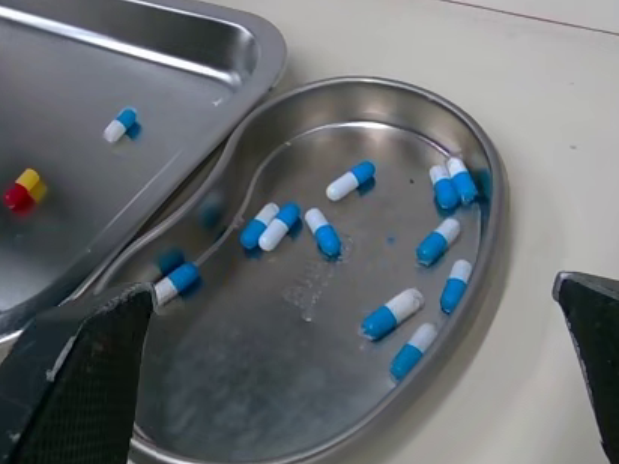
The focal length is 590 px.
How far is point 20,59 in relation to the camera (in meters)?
0.345

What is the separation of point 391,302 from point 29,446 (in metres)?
0.152

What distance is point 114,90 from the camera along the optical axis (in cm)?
31.1

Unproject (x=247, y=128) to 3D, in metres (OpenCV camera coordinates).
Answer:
(-0.026, -0.043, 0.244)

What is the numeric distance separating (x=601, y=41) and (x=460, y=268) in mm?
155

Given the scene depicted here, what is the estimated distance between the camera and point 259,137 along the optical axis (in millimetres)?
250

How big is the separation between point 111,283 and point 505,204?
0.460ft

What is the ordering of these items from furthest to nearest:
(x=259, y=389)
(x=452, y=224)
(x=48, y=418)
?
(x=452, y=224) → (x=259, y=389) → (x=48, y=418)

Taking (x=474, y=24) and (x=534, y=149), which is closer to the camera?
(x=534, y=149)

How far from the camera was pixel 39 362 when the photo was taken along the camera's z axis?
6.7cm

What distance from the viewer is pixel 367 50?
0.982 feet

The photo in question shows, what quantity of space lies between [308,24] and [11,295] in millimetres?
203

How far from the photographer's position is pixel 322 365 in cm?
19.2

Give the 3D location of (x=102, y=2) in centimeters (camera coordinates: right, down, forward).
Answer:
(-11.7, -13.0, 33.4)

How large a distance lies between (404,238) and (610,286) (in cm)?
13.4

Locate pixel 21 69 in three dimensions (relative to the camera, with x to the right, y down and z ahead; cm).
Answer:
(-16.6, -9.3, 33.8)

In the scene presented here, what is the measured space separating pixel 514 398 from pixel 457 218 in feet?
0.243

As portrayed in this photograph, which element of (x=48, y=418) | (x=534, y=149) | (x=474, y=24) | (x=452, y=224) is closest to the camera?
(x=48, y=418)

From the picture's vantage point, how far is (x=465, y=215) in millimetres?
222

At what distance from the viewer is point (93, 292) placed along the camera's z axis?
20.1 cm

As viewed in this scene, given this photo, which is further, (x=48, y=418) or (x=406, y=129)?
(x=406, y=129)

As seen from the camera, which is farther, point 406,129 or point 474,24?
point 474,24

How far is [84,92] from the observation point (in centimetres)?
31.4
